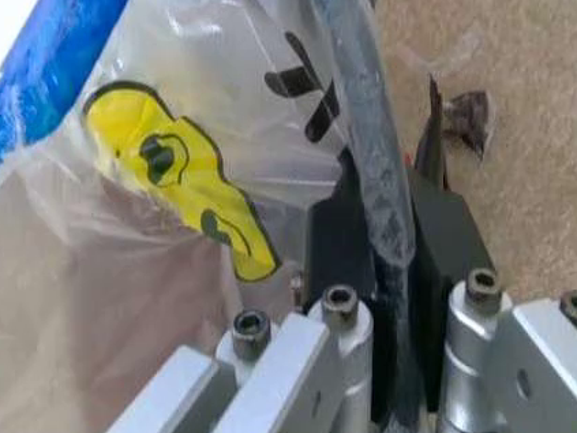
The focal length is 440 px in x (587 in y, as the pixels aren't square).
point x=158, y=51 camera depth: 0.148 m
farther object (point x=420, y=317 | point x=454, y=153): point x=454, y=153
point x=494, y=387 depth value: 0.083 m
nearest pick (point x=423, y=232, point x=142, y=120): point x=423, y=232
